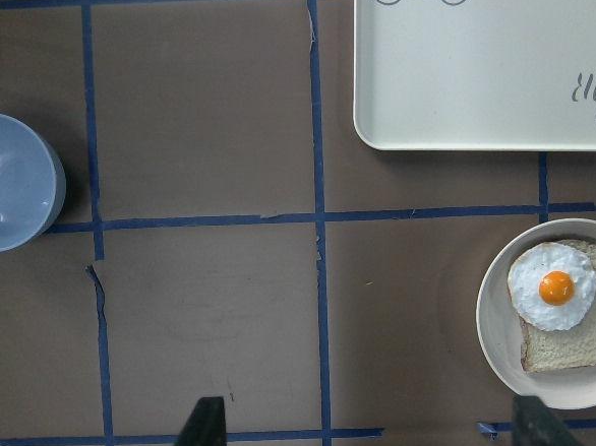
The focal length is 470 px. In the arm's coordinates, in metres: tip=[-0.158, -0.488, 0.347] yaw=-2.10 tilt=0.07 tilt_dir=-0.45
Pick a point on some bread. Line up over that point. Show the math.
Bread: pixel (595, 341)
Where the gripper would land: (342, 279)
Gap right in the image ≈ 0.267 m
Gap up in the image ≈ -0.068 m
Image right, in the arm's axes = (cos(yaw), sin(yaw)) = (cos(-2.10), sin(-2.10)) = (-0.505, -0.863)
Image up, in the arm's axes = (-sin(yaw), cos(yaw)) = (0.863, -0.505)
Move = gap right × image right + gap up × image up = 0.267 × (-0.505, -0.863) + (-0.068) × (0.863, -0.505) = (-0.194, -0.196) m
Goal = tip + move = (-0.158, -0.488) + (-0.194, -0.196) = (-0.352, -0.684) m
Length of the move = √((-0.194)² + (-0.196)²) = 0.276 m
Lined up to begin with (within 0.02 m)? 0.276 ≥ 0.02, so no
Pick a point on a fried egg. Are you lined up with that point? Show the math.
Fried egg: pixel (552, 278)
Where the gripper would land: (342, 279)
Gap right in the image ≈ 0.214 m
Gap up in the image ≈ 0.001 m
Image right, in the arm's axes = (cos(yaw), sin(yaw)) = (cos(-2.10), sin(-2.10)) = (-0.505, -0.863)
Image up, in the arm's axes = (-sin(yaw), cos(yaw)) = (0.863, -0.505)
Move = gap right × image right + gap up × image up = 0.214 × (-0.505, -0.863) + 0.001 × (0.863, -0.505) = (-0.107, -0.185) m
Goal = tip + move = (-0.158, -0.488) + (-0.107, -0.185) = (-0.265, -0.673) m
Length of the move = √((-0.107)² + (-0.185)²) = 0.214 m
Lined up (within 0.02 m)? 0.214 ≥ 0.02, so no
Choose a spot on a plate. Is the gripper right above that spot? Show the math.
Plate: pixel (582, 387)
Where the gripper would land: (342, 279)
Gap right in the image ≈ 0.256 m
Gap up in the image ≈ -0.119 m
Image right, in the arm's axes = (cos(yaw), sin(yaw)) = (cos(-2.10), sin(-2.10)) = (-0.505, -0.863)
Image up, in the arm's axes = (-sin(yaw), cos(yaw)) = (0.863, -0.505)
Move = gap right × image right + gap up × image up = 0.256 × (-0.505, -0.863) + (-0.119) × (0.863, -0.505) = (-0.232, -0.161) m
Goal = tip + move = (-0.158, -0.488) + (-0.232, -0.161) = (-0.390, -0.649) m
Length of the move = √((-0.232)² + (-0.161)²) = 0.282 m
Lined up (within 0.02 m)? 0.282 ≥ 0.02, so no
